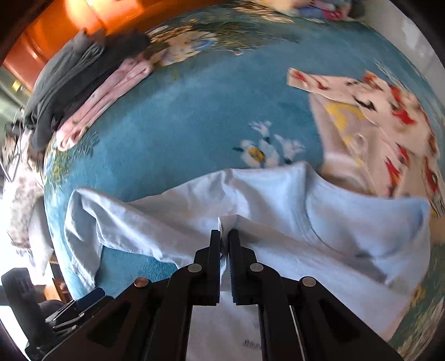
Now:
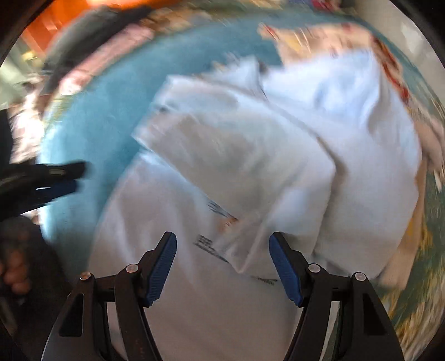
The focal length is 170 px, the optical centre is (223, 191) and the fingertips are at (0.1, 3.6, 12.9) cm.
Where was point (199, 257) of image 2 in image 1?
[247, 353]
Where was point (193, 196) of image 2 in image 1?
[242, 318]
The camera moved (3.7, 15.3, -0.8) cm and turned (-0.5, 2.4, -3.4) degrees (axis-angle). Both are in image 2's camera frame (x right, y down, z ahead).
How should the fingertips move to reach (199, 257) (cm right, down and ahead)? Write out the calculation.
Same point in image 1: (247, 353)
Lens distortion: too large to triangulate
Depth by eye: about 16.0 cm
Right of the camera: about -2.3 cm
Down from the camera: about 6.7 cm
From the fingertips = (right, down, depth) - fingertips = (-2.3, 6.7, 16.0) - (0.1, 3.6, 12.9) = (-2.4, 3.1, 3.1) cm
Between the fingers? no
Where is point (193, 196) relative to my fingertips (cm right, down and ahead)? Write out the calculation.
Same point in image 1: (242, 318)
Lens distortion: too large to triangulate
Depth by eye: about 17.8 cm
Right of the camera = (x - centre x) * depth / focal length = (193 - 223) * 17.8 / 170 = -3.1 cm
Down from the camera = (y - centre y) * depth / focal length = (196 - 191) * 17.8 / 170 = 0.5 cm
From the fingertips = (right, down, depth) - fingertips = (-3.1, 0.5, 17.8) - (0.1, 3.6, 12.9) = (-3.2, -3.1, 4.9) cm
Between the fingers? no
